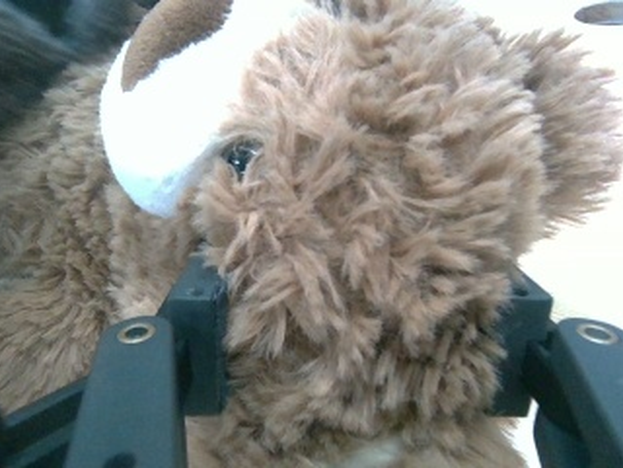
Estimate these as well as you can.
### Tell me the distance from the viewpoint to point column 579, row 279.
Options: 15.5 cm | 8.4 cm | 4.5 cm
15.5 cm

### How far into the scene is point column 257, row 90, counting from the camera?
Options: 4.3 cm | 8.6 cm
8.6 cm

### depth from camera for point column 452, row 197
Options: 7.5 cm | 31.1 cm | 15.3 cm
7.5 cm

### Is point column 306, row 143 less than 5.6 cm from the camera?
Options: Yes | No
No

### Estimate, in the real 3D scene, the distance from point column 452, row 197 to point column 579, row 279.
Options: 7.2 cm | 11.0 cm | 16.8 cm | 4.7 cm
11.0 cm

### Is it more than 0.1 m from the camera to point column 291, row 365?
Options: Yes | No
No

